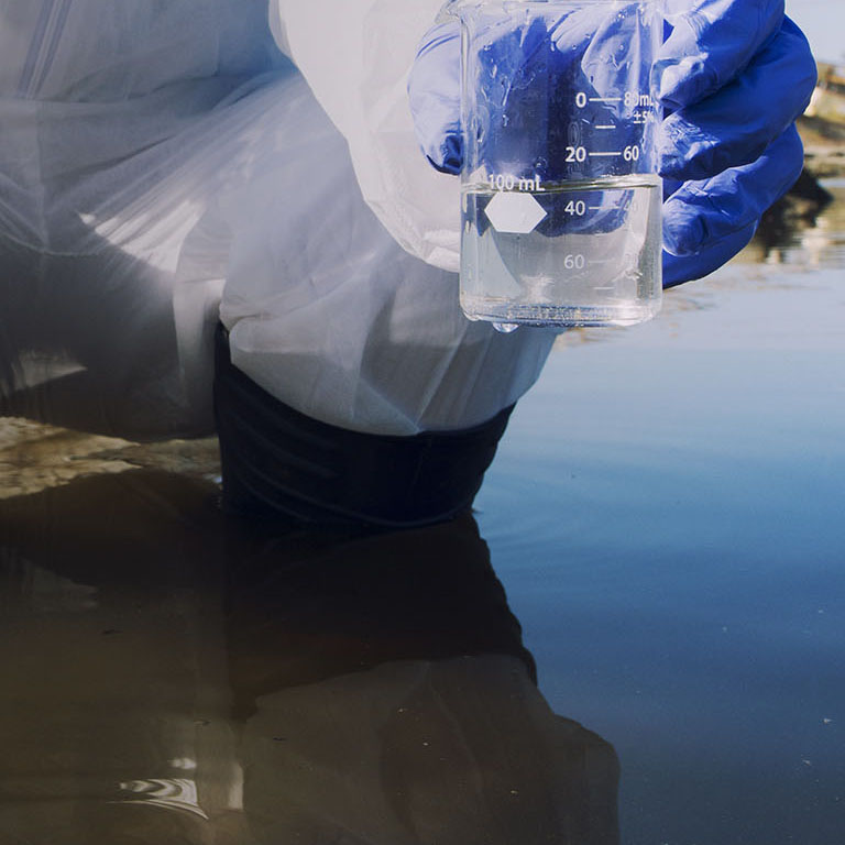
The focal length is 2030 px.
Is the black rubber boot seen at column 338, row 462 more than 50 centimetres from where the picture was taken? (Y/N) Y
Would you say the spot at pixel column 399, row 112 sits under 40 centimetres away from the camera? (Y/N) N
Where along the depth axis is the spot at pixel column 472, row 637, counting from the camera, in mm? 971 millimetres
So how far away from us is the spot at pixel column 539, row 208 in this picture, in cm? 78.5 centimetres
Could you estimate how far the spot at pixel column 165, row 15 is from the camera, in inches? 44.9 inches
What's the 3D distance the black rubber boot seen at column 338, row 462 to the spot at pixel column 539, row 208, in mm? 344 millimetres
